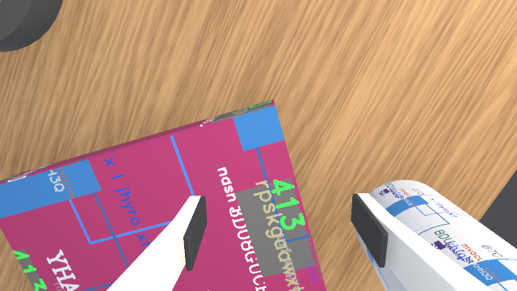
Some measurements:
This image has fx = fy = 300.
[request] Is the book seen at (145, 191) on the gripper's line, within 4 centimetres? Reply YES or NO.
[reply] NO
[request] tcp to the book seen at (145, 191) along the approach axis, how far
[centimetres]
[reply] Approx. 4.4 centimetres.
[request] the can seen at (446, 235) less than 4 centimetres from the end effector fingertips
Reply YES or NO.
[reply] NO
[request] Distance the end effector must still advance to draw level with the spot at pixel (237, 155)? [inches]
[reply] The spot at pixel (237, 155) is 1.7 inches ahead.
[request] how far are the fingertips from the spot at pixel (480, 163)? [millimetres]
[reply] 162 millimetres in a straight line.
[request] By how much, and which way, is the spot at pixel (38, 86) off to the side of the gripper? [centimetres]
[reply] It comes to 16.3 centimetres left.
